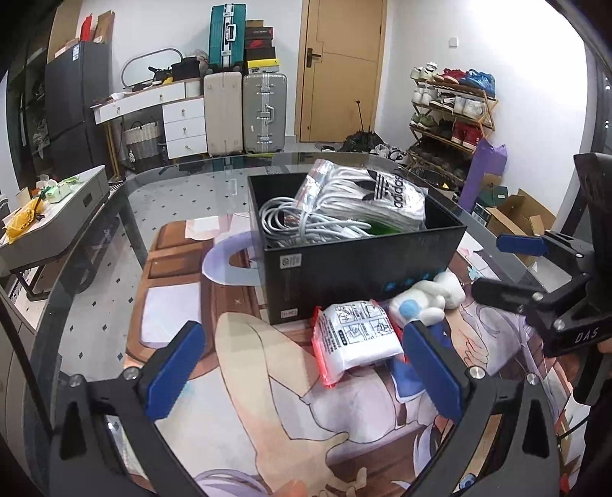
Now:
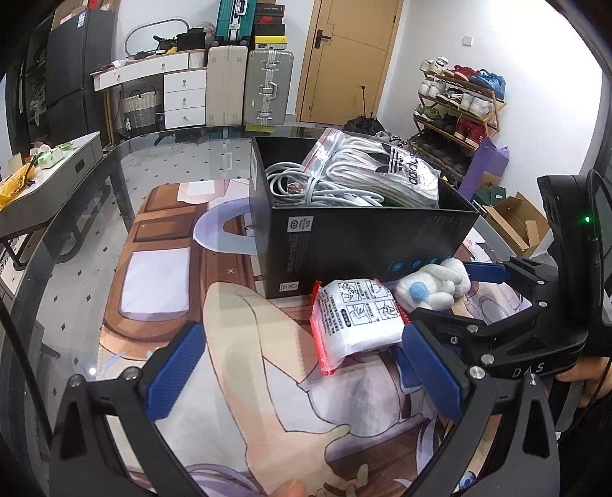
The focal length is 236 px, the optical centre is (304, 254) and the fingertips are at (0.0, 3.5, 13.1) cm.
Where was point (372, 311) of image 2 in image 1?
[367, 330]
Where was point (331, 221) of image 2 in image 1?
[320, 253]
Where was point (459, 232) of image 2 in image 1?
[448, 247]
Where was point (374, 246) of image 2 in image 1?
[365, 270]
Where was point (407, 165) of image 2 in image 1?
[392, 188]
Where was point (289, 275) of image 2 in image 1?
[288, 303]
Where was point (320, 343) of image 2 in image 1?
[322, 360]
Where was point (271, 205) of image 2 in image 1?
[264, 246]
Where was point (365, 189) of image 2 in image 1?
[353, 218]
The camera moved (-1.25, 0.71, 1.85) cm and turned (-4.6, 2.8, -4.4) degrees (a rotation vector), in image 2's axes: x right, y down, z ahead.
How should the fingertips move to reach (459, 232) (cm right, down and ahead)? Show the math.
In image 1: (448, 247)
Lens distortion: too large to triangulate
Depth by eye: about 17.0 cm
Right of the camera: about 13.2 cm
Down from the camera: about -1.9 cm
From the fingertips = (right, down, depth) - fingertips = (13.2, -1.9, 17.0) - (0.0, 3.5, 13.1) = (13.2, -5.4, 3.9) cm
Between the fingers? no
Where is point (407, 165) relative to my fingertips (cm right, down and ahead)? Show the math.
In image 1: (392, 188)
Lens distortion: too large to triangulate
Depth by eye: about 17.9 cm
Right of the camera: about 8.8 cm
Down from the camera: about -7.7 cm
From the fingertips = (right, down, depth) - fingertips = (8.8, -7.7, 17.9) - (0.0, 3.5, 13.1) = (8.8, -11.2, 4.8) cm
Between the fingers? no
